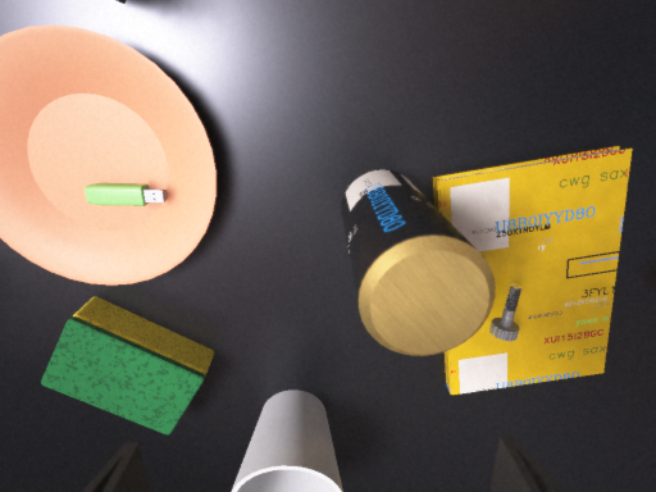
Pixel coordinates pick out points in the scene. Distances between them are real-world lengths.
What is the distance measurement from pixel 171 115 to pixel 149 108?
0.59 inches

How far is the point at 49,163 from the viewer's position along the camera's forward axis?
0.25 meters

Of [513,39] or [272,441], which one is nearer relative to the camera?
[513,39]

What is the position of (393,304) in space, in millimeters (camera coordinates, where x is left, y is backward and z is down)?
(-25, -146, 22)

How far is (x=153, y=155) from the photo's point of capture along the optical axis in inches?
9.87

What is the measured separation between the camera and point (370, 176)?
24.3 cm

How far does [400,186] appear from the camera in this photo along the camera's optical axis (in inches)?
8.32

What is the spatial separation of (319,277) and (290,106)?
0.12m

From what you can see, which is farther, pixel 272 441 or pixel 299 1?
pixel 272 441

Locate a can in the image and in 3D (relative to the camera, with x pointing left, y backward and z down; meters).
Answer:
(411, 268), at (-0.030, -0.141, 0.008)

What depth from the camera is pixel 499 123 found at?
0.25 meters

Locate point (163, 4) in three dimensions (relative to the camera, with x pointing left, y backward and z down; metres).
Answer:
(0.094, -0.223, -0.139)

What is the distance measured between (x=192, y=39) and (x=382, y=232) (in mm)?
171

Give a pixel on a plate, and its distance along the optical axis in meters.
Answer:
(92,136), 0.245 meters

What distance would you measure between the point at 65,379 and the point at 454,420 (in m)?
0.32

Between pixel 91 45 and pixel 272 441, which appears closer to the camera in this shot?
pixel 91 45

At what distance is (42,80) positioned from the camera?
0.23 meters

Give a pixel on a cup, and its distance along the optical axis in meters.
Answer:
(290, 446), 0.267 meters

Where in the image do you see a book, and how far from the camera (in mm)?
(546, 254), 274 mm

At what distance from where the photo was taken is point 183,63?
235mm

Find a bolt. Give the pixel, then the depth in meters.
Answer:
[504, 322], 0.281 meters

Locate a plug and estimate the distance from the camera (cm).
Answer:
(123, 194), 24.6 cm

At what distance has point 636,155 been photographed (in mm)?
262
